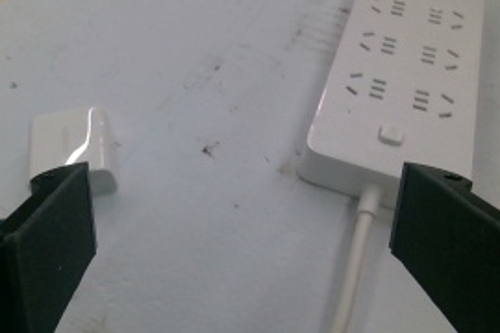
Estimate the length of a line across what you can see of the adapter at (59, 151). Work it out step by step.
Physical size ≈ 4.9 cm
Opposite edges: (30, 151), (113, 151)
Size in the image = 113 − 30 = 83 px
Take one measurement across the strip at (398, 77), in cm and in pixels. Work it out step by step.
Physical size ≈ 8.7 cm
Opposite edges: (335, 57), (476, 103)
Size in the image = √((476 − 335)² + (103 − 57)²) = 148 px
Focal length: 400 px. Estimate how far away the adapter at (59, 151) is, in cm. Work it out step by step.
Depth = focal length × physical size ÷ size in the image = 400 × 4.9 ÷ 83 = 23.6 cm
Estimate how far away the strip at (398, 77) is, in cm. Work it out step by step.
Depth = focal length × physical size ÷ size in the image = 400 × 8.7 ÷ 148 = 23.5 cm
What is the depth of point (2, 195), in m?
0.241
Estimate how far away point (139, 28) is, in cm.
32.7
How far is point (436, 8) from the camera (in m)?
0.287
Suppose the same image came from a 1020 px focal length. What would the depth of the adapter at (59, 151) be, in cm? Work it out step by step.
Depth = focal length × physical size ÷ size in the image = 1020 × 4.9 ÷ 83 = 60.2 cm
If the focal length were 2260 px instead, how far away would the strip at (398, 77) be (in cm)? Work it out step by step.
Depth = focal length × physical size ÷ size in the image = 2260 × 8.7 ÷ 148 = 132.9 cm
